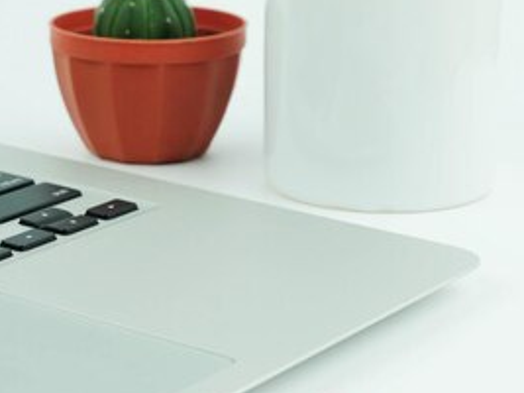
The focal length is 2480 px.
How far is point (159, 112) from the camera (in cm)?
84.4
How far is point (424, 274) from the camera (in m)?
0.694
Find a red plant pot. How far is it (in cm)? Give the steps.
Position in the image: (148, 87)
Endpoints: (61, 89), (234, 83)
Size in the image = √((234 − 61)² + (89 − 83)²) = 173 px
Real size ≈ 5.9 cm
Distance = focal length × real size / size in the image = 2480 × 5.9 / 173 = 84.6 cm
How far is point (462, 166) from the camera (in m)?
0.791
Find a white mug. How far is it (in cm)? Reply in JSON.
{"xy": [381, 73], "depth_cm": 77.6}
